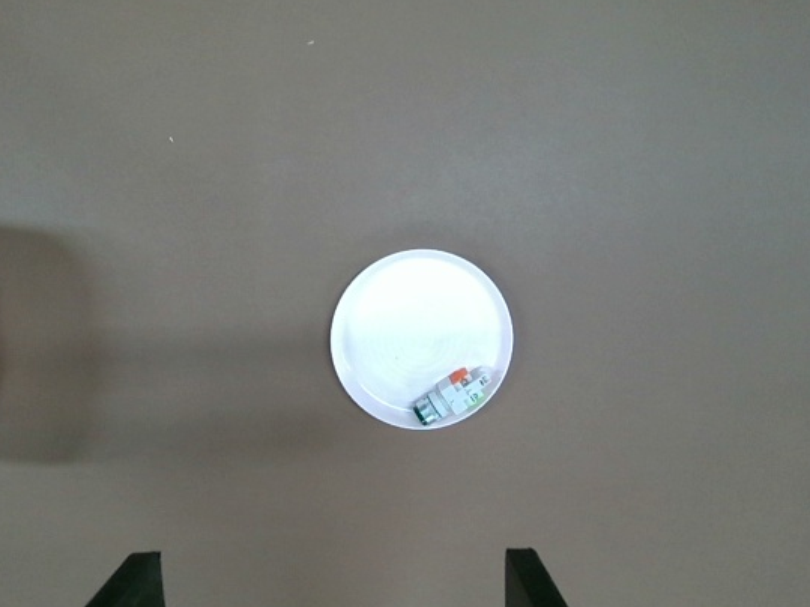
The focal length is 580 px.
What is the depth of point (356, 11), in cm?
55.5
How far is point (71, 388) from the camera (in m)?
0.62
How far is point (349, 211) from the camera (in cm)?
58.7
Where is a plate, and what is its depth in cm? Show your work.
Pixel: (421, 316)
Opposite edges: (331, 339), (513, 339)
Span in pixels = 513 - 331 = 182 px
Actual span ≈ 18.5 cm
Distance from the camera = focal length · actual span / span in pixels = 580 · 18.5 / 182 = 59.0 cm
